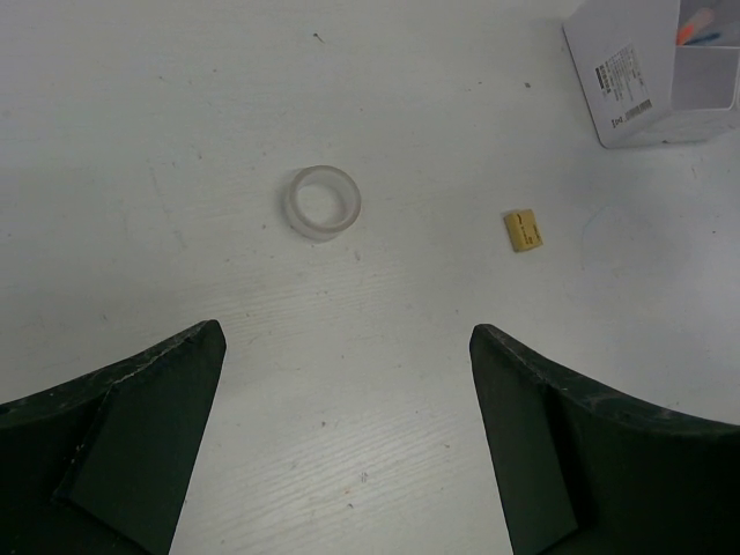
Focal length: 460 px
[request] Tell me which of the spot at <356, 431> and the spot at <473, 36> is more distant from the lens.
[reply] Looks like the spot at <473, 36>.
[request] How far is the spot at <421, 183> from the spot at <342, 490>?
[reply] Straight line: 9.2 inches.
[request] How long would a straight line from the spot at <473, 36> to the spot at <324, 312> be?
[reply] Just about 11.7 inches.
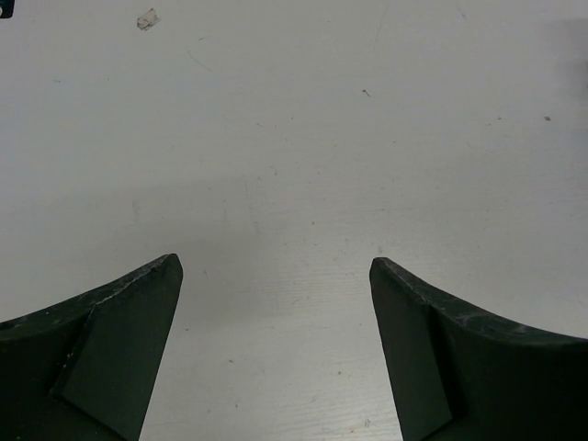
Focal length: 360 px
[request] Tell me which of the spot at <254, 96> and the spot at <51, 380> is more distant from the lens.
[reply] Looks like the spot at <254, 96>.
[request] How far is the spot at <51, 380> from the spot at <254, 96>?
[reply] Straight line: 14.3 inches.
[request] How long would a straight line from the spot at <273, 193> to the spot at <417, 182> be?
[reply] Just about 5.8 inches.
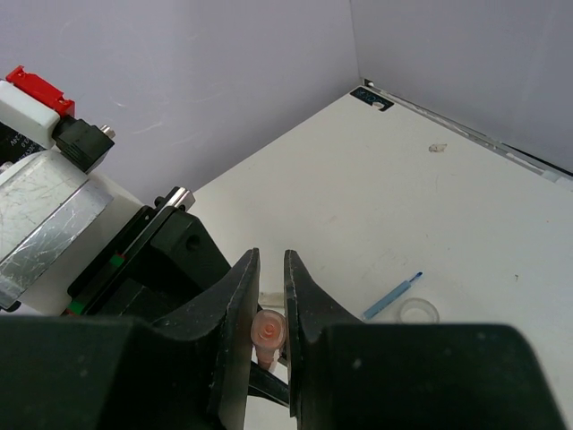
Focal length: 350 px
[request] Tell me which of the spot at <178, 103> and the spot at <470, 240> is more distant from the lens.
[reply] Looks like the spot at <178, 103>.
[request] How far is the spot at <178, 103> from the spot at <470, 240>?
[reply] Straight line: 21.4 inches.
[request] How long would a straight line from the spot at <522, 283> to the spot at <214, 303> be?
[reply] Just about 18.1 inches.
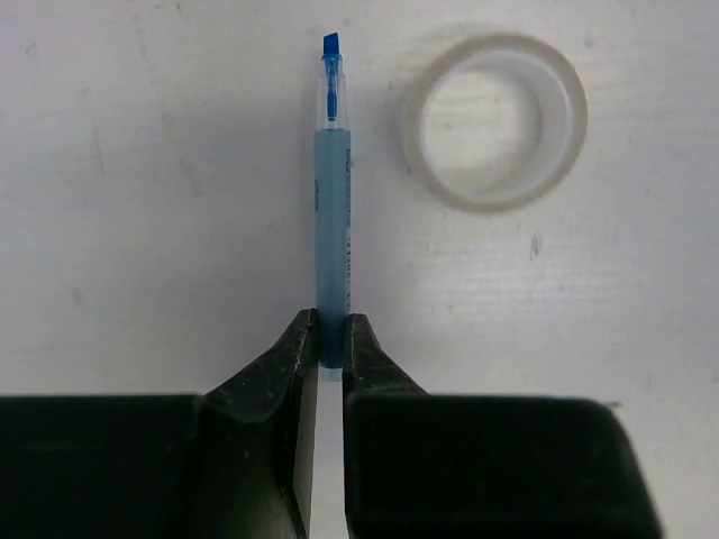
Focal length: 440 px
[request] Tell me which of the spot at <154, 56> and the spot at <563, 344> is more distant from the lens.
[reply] Looks like the spot at <563, 344>.
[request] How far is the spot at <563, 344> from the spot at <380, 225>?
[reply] Straight line: 3.2 inches.
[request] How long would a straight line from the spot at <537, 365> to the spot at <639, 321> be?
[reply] Just about 1.5 inches.
